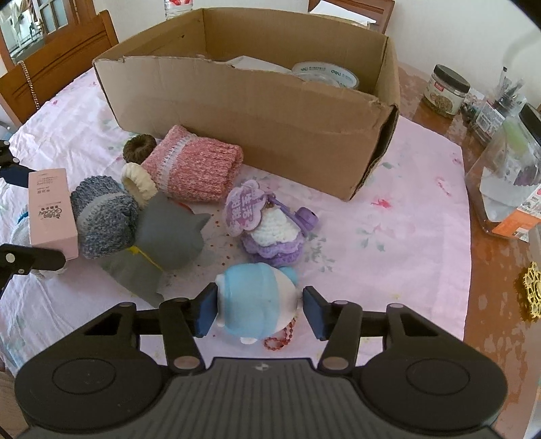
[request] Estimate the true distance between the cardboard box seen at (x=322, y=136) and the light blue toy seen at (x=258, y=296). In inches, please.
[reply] About 4.6 inches.
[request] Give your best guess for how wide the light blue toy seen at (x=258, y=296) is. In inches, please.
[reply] About 1.6 inches.
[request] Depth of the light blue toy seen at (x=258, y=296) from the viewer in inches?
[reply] About 4.7 inches.
